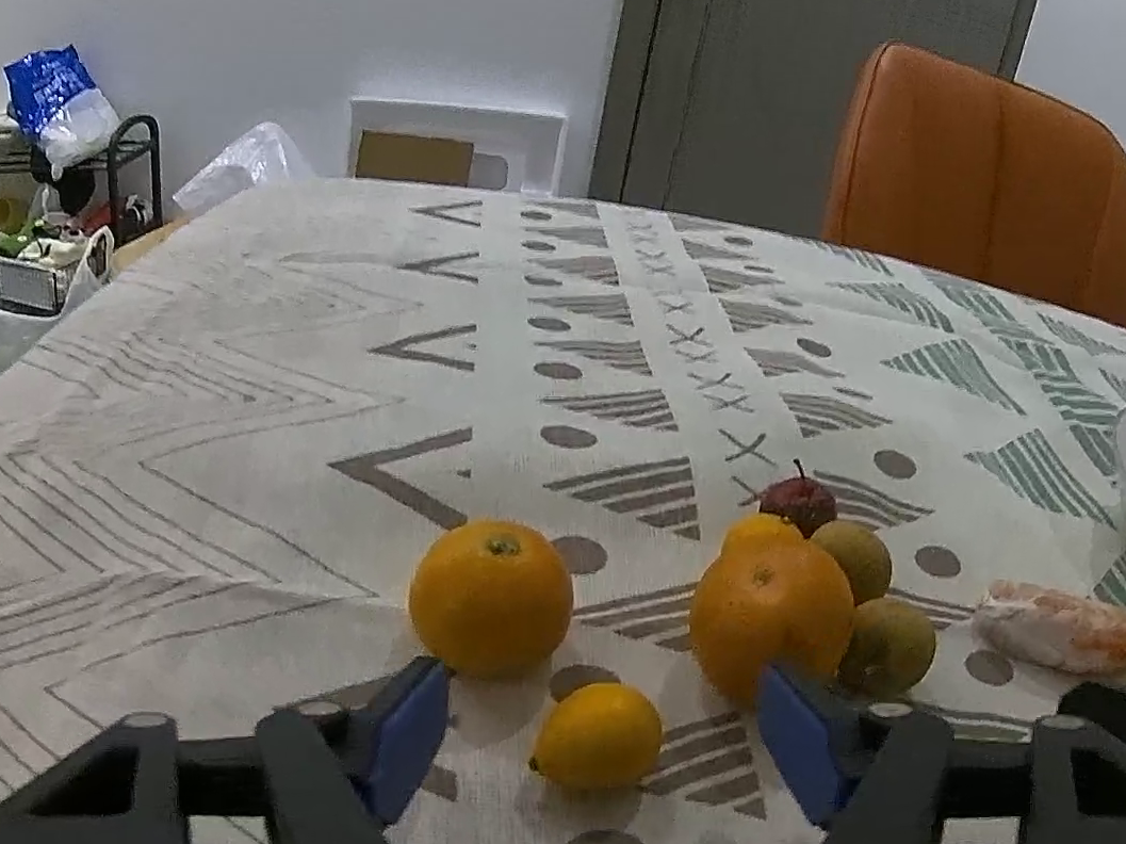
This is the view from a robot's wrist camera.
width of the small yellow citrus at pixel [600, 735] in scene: 2.6 cm
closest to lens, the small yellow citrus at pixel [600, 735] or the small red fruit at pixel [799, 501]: the small yellow citrus
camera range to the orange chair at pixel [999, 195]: 76.4 cm
